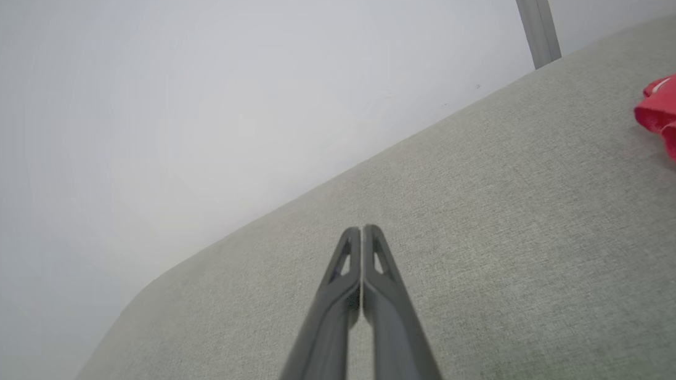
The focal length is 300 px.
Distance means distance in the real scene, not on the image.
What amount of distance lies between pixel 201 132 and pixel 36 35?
0.308 metres

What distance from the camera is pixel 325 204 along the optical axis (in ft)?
1.377

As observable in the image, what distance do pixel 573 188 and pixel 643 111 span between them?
0.066 metres

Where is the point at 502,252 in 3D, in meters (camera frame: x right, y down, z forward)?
(0.116, 0.044, 0.208)

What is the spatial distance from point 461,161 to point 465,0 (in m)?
0.359

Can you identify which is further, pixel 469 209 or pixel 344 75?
pixel 344 75

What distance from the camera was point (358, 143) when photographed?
640mm

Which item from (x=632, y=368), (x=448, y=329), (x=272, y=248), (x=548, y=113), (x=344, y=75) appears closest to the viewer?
(x=632, y=368)

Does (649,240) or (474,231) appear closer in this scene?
(649,240)

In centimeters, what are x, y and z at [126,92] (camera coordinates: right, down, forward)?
(-39.7, -18.3, 57.9)

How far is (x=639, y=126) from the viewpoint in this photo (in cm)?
21.4

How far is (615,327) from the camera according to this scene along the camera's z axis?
5.66 inches

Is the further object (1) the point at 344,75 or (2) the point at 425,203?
(1) the point at 344,75

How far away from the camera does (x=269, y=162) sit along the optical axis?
66.2 centimetres

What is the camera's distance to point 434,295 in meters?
0.216

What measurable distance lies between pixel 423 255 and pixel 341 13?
0.454 meters

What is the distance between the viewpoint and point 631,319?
141 mm

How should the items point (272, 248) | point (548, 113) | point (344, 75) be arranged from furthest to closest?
point (344, 75) → point (272, 248) → point (548, 113)

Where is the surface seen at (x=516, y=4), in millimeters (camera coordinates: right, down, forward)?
(308, -321, 489)

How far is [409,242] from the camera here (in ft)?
0.873

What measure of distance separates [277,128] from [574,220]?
0.535 m

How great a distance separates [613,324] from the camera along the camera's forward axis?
145 mm

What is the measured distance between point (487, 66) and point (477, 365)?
54.0 cm
